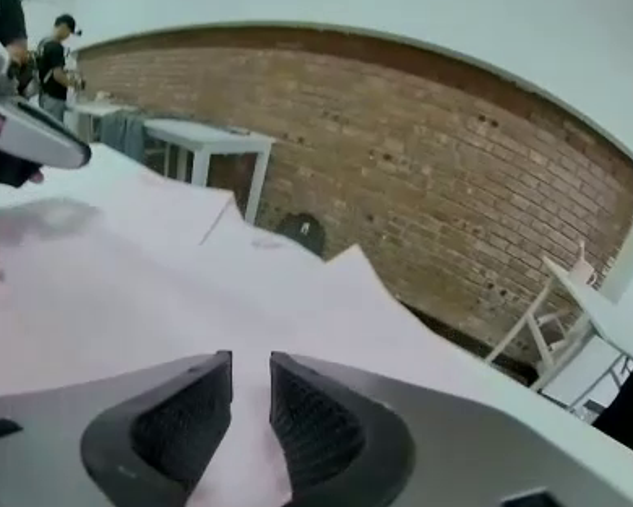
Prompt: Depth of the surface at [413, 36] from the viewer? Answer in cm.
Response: 89 centimetres

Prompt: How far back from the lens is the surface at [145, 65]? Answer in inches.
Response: 56 inches

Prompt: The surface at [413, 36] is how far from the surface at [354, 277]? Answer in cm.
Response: 125 centimetres

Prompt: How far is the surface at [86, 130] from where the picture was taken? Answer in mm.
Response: 1342 millimetres

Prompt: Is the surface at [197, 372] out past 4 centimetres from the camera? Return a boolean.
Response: true

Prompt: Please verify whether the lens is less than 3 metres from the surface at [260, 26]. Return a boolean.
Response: true

